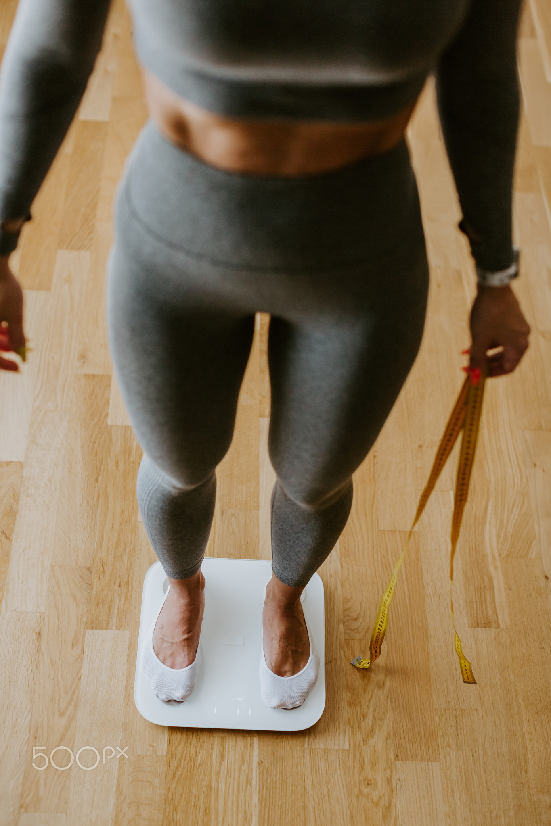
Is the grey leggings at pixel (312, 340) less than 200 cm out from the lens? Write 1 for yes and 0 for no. 1
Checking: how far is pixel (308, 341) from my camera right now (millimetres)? 1289 mm
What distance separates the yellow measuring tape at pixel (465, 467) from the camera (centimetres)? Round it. 155 cm
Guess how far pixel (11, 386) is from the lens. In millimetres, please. 2164 mm
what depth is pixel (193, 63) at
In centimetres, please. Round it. 110 cm
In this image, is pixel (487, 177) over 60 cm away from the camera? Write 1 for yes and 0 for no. 1
